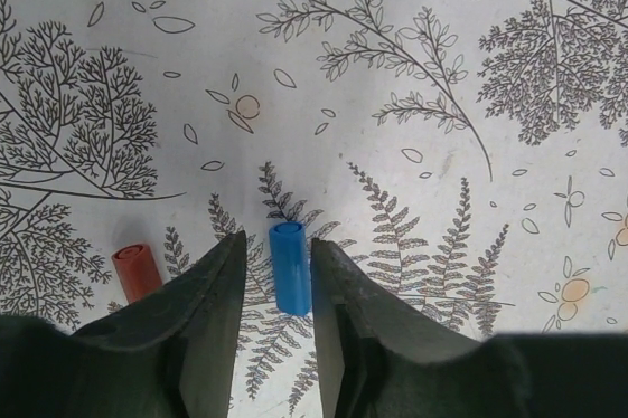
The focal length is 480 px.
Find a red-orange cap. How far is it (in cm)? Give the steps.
Pixel: (137, 268)
Opposite edges: (119, 279), (156, 263)
Apparent size = √((156 - 119)² + (279 - 263)²) = 40 px
Physical size ≈ 1.2 cm
Distance from the camera = focal length × physical size / apparent size = 480 × 1.2 / 40 = 14.4 cm
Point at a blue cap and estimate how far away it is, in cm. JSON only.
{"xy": [290, 267], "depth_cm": 16.1}
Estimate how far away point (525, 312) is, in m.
0.196
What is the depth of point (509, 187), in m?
0.176
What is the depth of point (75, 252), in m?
0.152
